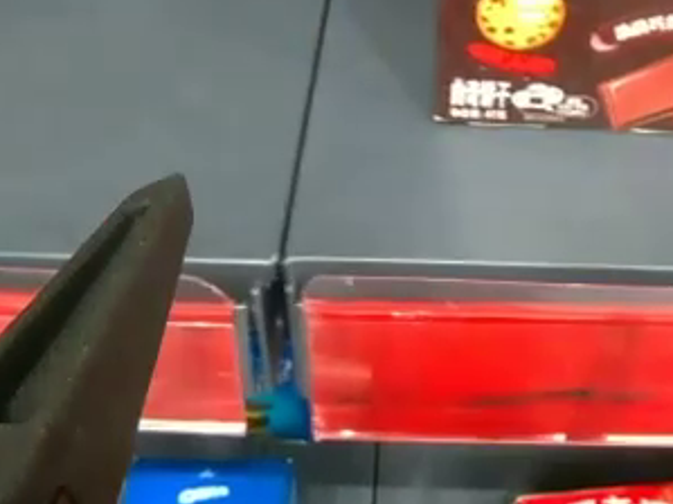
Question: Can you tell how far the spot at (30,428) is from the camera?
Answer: roughly 7.9 cm

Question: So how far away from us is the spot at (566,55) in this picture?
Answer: roughly 18.4 cm

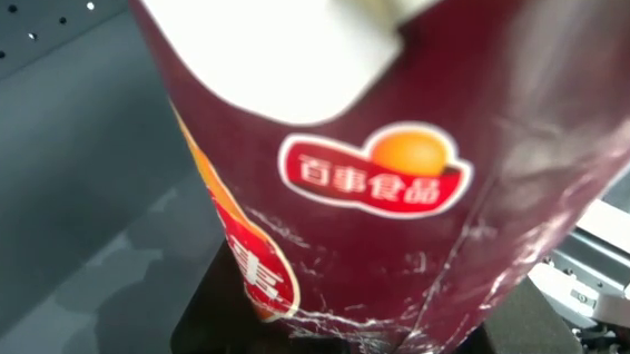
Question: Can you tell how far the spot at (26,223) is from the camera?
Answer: roughly 22.5 cm

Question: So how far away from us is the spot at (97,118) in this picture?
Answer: roughly 26.7 cm

